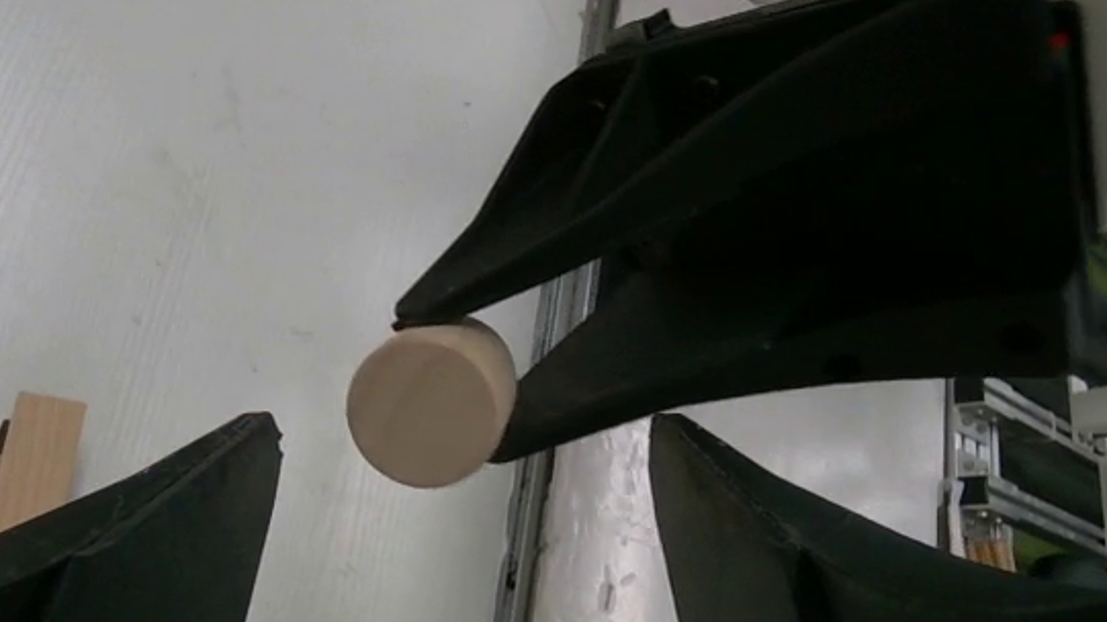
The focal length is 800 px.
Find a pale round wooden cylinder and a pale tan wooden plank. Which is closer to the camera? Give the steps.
Pale round wooden cylinder: at (430, 397), depth: about 15.0 cm
Pale tan wooden plank: at (35, 475), depth: about 30.1 cm
Compare the depths: 15.0 < 30.1
Answer: pale round wooden cylinder
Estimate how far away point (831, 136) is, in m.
0.14
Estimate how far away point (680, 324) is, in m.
0.18
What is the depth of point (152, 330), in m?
0.41
